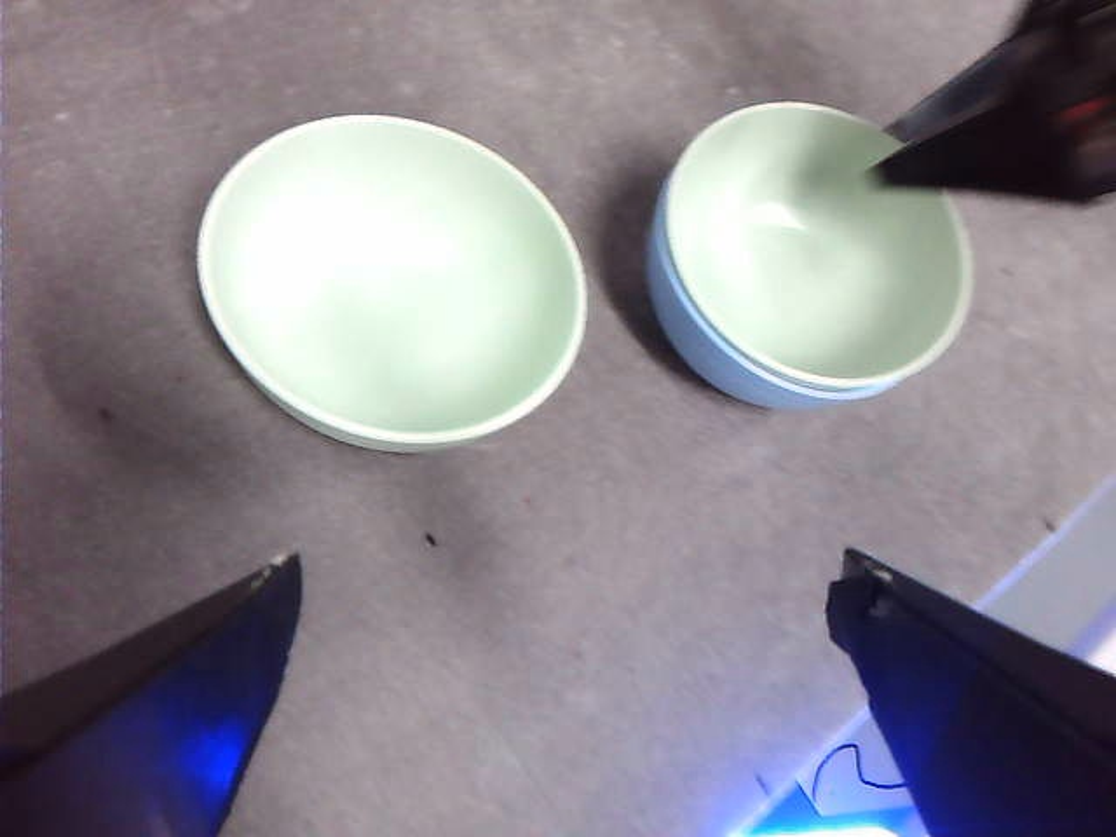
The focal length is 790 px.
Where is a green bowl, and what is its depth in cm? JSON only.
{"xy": [393, 283], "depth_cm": 34.1}
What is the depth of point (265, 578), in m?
0.113
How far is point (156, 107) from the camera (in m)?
0.348
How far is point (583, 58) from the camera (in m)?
0.449
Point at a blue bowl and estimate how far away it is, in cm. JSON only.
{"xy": [710, 356], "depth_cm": 34.5}
